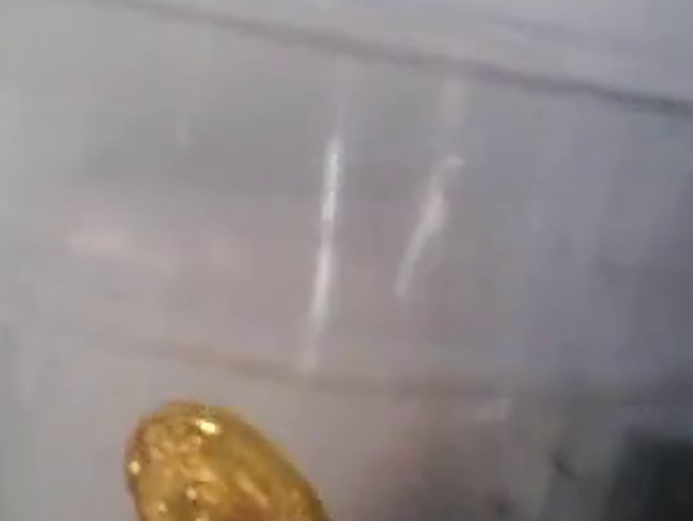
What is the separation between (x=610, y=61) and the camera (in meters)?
0.142

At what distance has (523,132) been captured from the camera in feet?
0.480

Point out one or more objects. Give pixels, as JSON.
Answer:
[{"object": "measuring cup", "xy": [241, 274]}]

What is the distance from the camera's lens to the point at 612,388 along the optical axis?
0.444ft

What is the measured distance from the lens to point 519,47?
0.149 m

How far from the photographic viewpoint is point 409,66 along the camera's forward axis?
0.511 ft

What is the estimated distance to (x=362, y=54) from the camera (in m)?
0.160

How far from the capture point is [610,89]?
0.142 m
